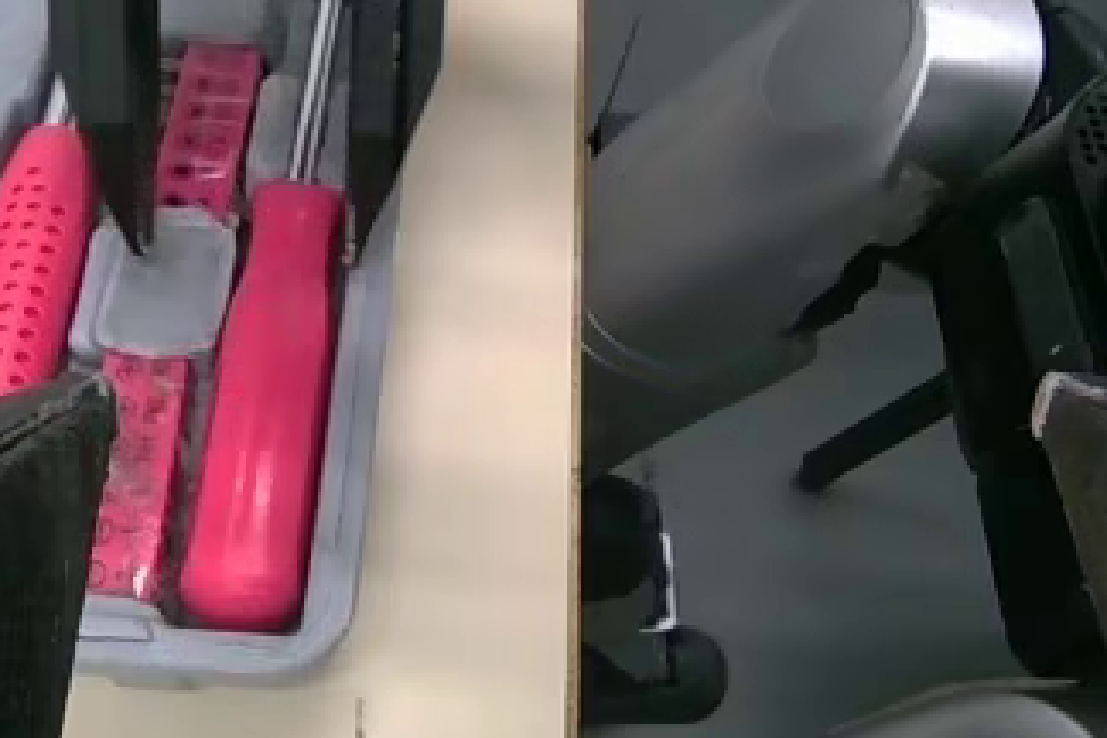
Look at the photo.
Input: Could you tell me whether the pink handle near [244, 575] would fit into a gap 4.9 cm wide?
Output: Yes
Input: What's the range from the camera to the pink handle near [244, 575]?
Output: 22.3 cm
